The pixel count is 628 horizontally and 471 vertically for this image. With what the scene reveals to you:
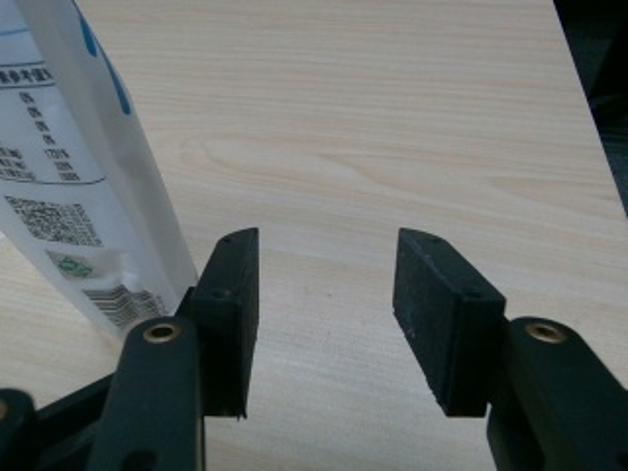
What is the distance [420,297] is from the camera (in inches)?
3.51

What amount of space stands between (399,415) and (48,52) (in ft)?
0.46

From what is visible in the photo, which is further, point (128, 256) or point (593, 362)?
point (128, 256)

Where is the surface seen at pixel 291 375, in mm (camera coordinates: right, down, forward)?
(-8, 51, 155)

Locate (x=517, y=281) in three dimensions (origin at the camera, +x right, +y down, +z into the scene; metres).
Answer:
(0.083, 0.019, 0.179)

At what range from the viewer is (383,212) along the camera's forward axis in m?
0.21

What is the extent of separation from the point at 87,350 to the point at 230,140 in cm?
13.8

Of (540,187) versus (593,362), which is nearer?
(593,362)

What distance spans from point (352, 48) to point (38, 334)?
27.2 cm

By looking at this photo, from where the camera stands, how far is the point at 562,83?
0.897ft

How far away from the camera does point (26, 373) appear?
0.16m

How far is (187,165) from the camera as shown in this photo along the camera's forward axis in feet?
0.77

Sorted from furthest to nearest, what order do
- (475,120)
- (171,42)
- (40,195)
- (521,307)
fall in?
(171,42) > (475,120) > (521,307) > (40,195)

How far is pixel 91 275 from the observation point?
0.389 feet

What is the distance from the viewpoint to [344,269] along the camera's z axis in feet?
0.61

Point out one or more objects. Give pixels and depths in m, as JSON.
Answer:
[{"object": "pouch", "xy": [24, 148], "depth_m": 0.084}]

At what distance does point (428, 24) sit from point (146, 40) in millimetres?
228

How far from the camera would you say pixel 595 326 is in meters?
0.17
